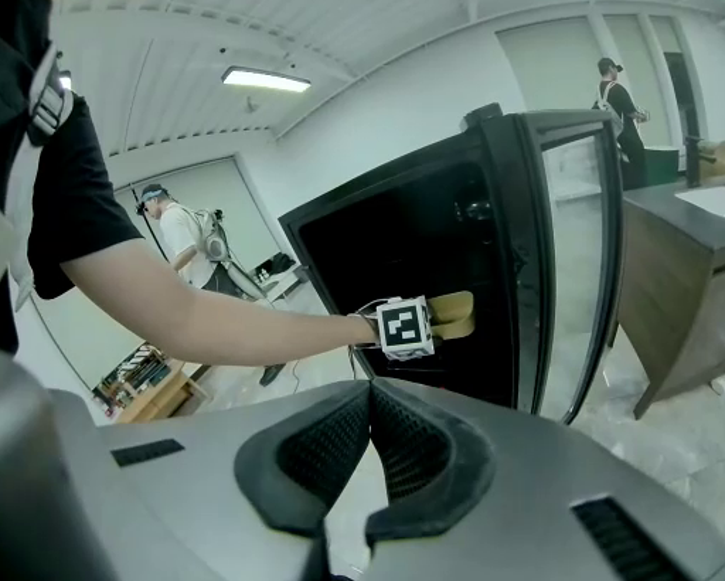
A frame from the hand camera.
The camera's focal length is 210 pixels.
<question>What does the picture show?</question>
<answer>A person's arm reaches towards a dark cabinet with a glass door in a white room, while two other people wearing backpacks stand in the background.</answer>
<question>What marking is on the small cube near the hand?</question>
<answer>A black and white square code</answer>
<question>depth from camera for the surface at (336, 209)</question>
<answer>32.0 cm.</answer>
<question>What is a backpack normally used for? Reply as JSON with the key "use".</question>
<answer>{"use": "carrying things on the back"}</answer>
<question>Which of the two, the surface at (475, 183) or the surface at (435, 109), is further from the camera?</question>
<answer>The surface at (435, 109).</answer>
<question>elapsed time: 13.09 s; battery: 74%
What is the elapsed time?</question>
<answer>13.09 s</answer>
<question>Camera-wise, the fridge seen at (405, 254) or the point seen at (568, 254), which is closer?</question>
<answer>The fridge.</answer>
